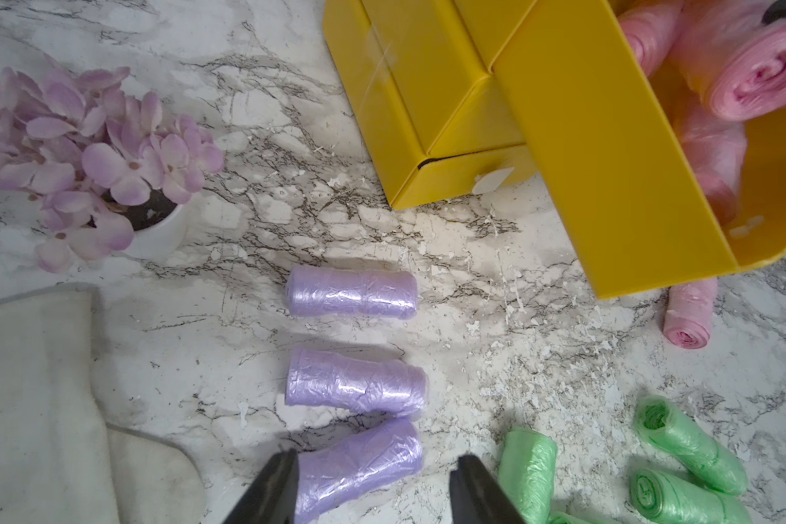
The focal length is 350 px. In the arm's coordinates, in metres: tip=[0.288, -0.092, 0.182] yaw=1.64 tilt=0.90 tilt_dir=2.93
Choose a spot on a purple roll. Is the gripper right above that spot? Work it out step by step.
Purple roll: pixel (378, 455)
Where the gripper would land: (292, 440)
Error right in the image ≈ 0.054 m
Error up in the image ≈ -0.008 m
Image right, in the arm's axes = (cos(yaw), sin(yaw)) = (cos(1.64), sin(1.64)) = (-0.069, 0.998)
Image up, in the arm's axes = (-sin(yaw), cos(yaw)) = (-0.998, -0.069)
Move = error right × image right + error up × image up = 0.054 × (-0.069, 0.998) + (-0.008) × (-0.998, -0.069) = (0.004, 0.054) m
Goal = tip + move = (0.288, -0.092) + (0.004, 0.054) = (0.292, -0.038) m
Distance to move = √(0.004² + 0.054²) = 0.054 m
Lined up (within 0.02 m)? 0.054 ≥ 0.02, so no
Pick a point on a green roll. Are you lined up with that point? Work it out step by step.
Green roll: pixel (662, 423)
Where the gripper would land: (292, 440)
Error right in the image ≈ 0.334 m
Error up in the image ≈ 0.009 m
Image right, in the arm's axes = (cos(yaw), sin(yaw)) = (cos(1.64), sin(1.64)) = (-0.069, 0.998)
Image up, in the arm's axes = (-sin(yaw), cos(yaw)) = (-0.998, -0.069)
Move = error right × image right + error up × image up = 0.334 × (-0.069, 0.998) + 0.009 × (-0.998, -0.069) = (-0.032, 0.333) m
Goal = tip + move = (0.288, -0.092) + (-0.032, 0.333) = (0.256, 0.241) m
Distance to move = √((-0.032)² + 0.333²) = 0.335 m
Lined up (within 0.02 m)? 0.335 ≥ 0.02, so no
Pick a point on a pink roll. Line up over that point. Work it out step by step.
Pink roll: pixel (686, 328)
Where the gripper would land: (292, 440)
Error right in the image ≈ 0.398 m
Error up in the image ≈ 0.096 m
Image right, in the arm's axes = (cos(yaw), sin(yaw)) = (cos(1.64), sin(1.64)) = (-0.069, 0.998)
Image up, in the arm's axes = (-sin(yaw), cos(yaw)) = (-0.998, -0.069)
Move = error right × image right + error up × image up = 0.398 × (-0.069, 0.998) + 0.096 × (-0.998, -0.069) = (-0.123, 0.391) m
Goal = tip + move = (0.288, -0.092) + (-0.123, 0.391) = (0.165, 0.299) m
Distance to move = √((-0.123)² + 0.391²) = 0.410 m
Lined up already (within 0.02 m)? 0.410 ≥ 0.02, so no
